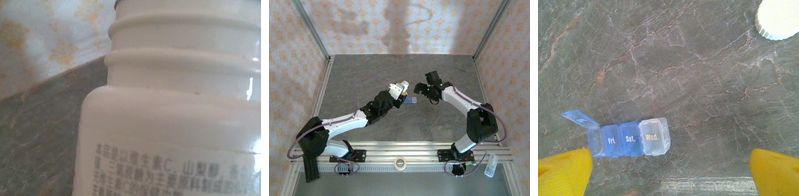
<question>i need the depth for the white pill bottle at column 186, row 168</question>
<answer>It's roughly 4.7 cm from the lens.</answer>
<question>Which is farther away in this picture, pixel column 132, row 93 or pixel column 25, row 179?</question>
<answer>Farther: pixel column 25, row 179</answer>
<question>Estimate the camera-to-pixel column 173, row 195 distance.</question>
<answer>I'd say 4.7 cm.</answer>
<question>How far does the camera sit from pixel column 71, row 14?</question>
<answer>Roughly 55.1 cm from the viewpoint.</answer>
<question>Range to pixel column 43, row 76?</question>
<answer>57.4 cm, roughly.</answer>
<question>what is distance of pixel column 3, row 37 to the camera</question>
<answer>Approximately 50.8 cm.</answer>
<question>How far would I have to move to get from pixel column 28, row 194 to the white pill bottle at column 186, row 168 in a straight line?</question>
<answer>Straight line: 35.8 cm.</answer>
